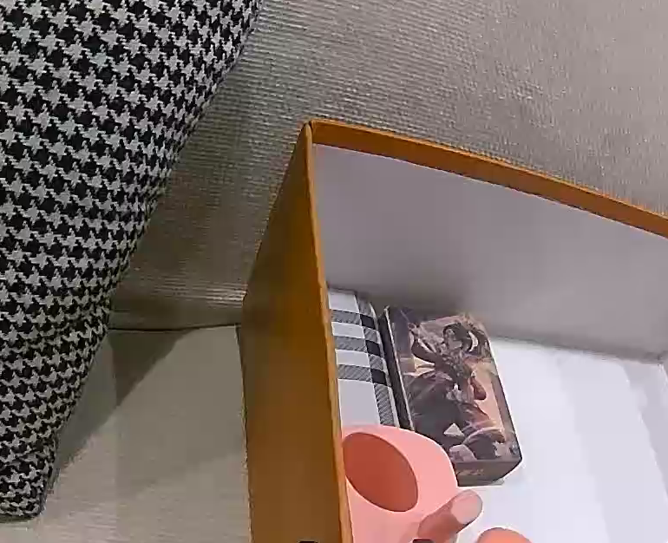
Q1. Is the spot at pixel (x=146, y=513) set back farther from the camera than the spot at pixel (x=505, y=442)?
A1. No

Q2. depth from camera for the spot at pixel (x=573, y=127)
Report lengths in centimetres. Answer in a sentence.
A2. It's about 29.9 centimetres away.

Q3. How much more distant than the spot at pixel (x=217, y=3) is the spot at pixel (x=363, y=285)? Report lengths in centimetres. Tell me briefly.
A3. 12.9 centimetres behind.

Q4. What's the camera's distance to the spot at pixel (x=573, y=11)? Report lengths in centimetres. Tell me briefly.
A4. Depth: 26.5 centimetres.

